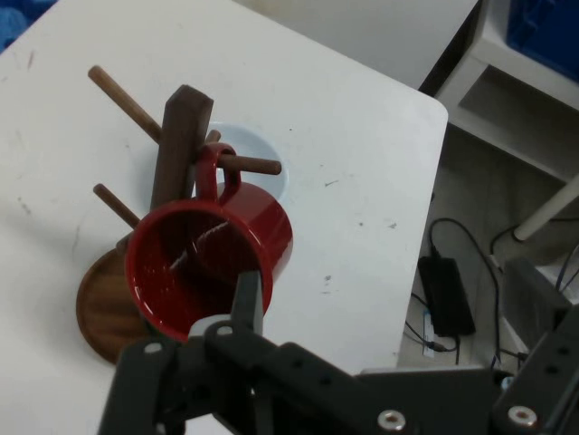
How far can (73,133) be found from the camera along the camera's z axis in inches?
25.84

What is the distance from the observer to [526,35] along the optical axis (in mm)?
1200

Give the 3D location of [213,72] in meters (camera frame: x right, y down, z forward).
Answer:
(-0.108, -0.204, 0.779)

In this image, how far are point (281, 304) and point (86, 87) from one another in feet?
1.210

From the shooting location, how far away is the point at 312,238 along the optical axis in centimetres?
68.5

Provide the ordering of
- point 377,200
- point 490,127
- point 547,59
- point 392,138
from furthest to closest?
point 490,127 > point 547,59 > point 392,138 > point 377,200

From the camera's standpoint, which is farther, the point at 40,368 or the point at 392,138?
the point at 392,138

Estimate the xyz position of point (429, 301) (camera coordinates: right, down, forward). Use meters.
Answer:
(0.342, 0.208, 1.349)

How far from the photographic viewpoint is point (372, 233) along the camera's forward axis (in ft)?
2.356

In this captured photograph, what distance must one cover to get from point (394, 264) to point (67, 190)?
0.403 metres

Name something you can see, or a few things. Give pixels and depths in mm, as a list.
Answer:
- red mug (213, 266): 437 mm

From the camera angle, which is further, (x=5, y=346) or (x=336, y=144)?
(x=336, y=144)

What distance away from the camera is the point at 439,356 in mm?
1282

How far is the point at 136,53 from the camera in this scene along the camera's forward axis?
752 mm

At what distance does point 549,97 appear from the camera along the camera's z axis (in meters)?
1.601

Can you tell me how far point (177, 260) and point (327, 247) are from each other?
30.0cm

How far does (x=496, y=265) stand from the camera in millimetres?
1487

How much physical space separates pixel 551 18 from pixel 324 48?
57.1cm
